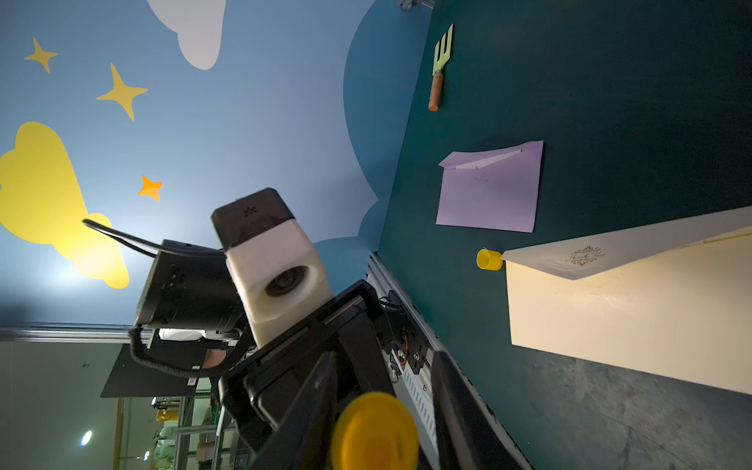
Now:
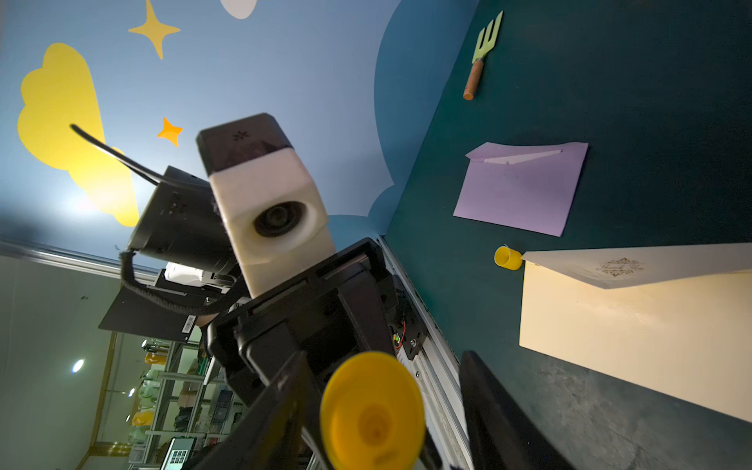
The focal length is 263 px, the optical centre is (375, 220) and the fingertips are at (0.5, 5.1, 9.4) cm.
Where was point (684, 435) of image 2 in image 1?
[665, 409]
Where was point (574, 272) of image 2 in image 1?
[546, 266]
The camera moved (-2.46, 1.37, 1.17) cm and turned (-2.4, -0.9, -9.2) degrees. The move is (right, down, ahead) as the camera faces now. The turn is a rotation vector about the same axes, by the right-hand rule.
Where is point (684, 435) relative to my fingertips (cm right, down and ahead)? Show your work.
Match in image 1: (665, 409)
Lens distortion: small
Corrected for the turn = (665, 409) rotated by (2.4, 0.9, 9.2) degrees = (632, 439)
Disparity in x = 632 - 684 = -52 px
Pixels from centre = 632 - 375 = 257 px
Depth = (focal length × move right - pixels from centre × move ahead) / disparity = (263 × (-2.46) - 257 × 1.17) / (-52) = (-646.98 - 300.69) / (-52) = -947.67 / (-52) = 18.2 cm
Right of the camera ≈ 21.3 cm
Down from the camera ≈ 14.0 cm
From the fingertips = (right, down, depth) - fingertips = (21.3, 14.0, 18.2) - (0.5, 5.1, 9.4) = (20.8, 8.9, 8.8) cm
Between the fingers? no
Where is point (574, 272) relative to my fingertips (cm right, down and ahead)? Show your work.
Match in image 1: (546, 266)
Lens distortion: small
Corrected for the turn = (546, 266) rotated by (2.4, 0.9, 9.2) degrees = (542, 282)
Disparity in x = 542 - 574 = -32 px
Pixels from centre = 542 - 375 = 167 px
Depth = (focal length × move right - pixels from centre × move ahead) / disparity = (263 × (-2.46) - 167 × 1.17) / (-32) = (-646.98 - 195.39) / (-32) = -842.37 / (-32) = 26.3 cm
Right of the camera ≈ 19.8 cm
Down from the camera ≈ 4.9 cm
From the fingertips = (right, down, depth) - fingertips = (19.8, 4.9, 26.3) - (0.5, 5.1, 9.4) = (19.3, -0.2, 16.9) cm
Between the fingers? no
